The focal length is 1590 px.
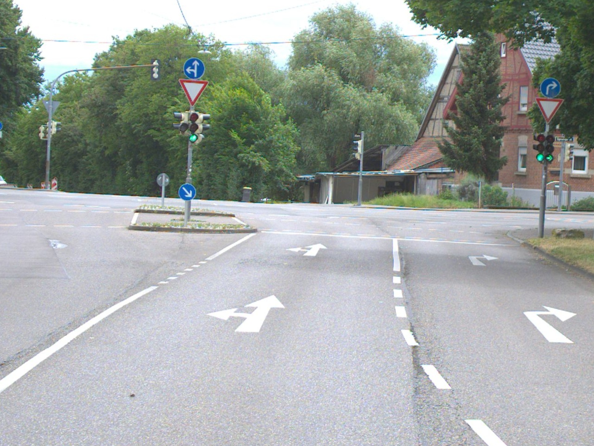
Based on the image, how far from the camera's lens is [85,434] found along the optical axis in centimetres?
960

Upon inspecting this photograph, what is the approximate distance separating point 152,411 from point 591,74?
3988 centimetres

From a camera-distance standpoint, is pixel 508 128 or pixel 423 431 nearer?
pixel 423 431

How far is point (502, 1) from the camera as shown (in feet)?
100

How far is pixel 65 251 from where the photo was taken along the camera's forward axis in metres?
29.1

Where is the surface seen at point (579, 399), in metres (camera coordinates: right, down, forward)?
(2.07, 1.29, 11.66)

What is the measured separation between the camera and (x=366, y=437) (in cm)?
971

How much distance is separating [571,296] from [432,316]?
5.03m

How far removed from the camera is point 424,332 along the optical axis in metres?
16.5

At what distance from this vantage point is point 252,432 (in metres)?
9.70

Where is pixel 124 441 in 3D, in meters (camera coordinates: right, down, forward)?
(-1.01, 1.27, 9.36)

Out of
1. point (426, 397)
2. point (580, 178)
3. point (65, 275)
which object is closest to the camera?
point (426, 397)

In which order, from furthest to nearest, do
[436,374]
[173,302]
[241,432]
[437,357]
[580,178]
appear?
[580,178] > [173,302] > [437,357] > [436,374] > [241,432]

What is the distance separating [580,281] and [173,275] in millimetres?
7038

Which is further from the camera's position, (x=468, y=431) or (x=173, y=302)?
(x=173, y=302)

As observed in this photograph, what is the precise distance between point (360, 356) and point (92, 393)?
3429 millimetres

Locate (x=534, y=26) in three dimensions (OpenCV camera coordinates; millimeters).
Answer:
(4428, -3641, 29581)

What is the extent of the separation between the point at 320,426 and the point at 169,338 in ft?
17.7

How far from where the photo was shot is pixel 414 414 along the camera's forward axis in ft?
35.3

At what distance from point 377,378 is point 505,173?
67.3 m

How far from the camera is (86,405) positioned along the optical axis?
1088cm

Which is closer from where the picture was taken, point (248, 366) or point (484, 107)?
point (248, 366)

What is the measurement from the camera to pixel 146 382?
12.0 meters
